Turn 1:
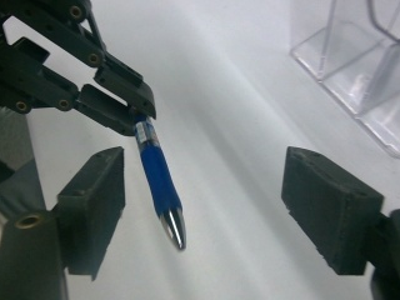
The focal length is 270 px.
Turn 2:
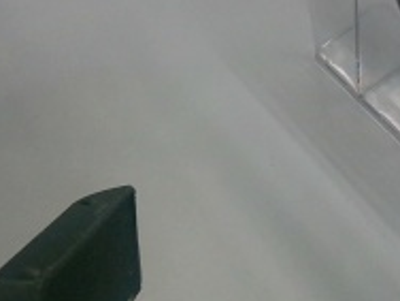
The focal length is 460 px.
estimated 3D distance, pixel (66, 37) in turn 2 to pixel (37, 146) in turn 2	0.087 m
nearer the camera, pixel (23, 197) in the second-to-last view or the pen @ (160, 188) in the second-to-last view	the pen @ (160, 188) in the second-to-last view
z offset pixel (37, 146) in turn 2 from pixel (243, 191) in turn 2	0.062 m
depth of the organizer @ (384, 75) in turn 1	0.158 m
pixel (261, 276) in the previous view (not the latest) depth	0.194 m
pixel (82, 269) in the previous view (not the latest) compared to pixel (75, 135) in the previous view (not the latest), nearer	pixel (82, 269) in the previous view (not the latest)
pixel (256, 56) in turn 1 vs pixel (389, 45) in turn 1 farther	pixel (256, 56) in turn 1
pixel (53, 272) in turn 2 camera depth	0.069 m
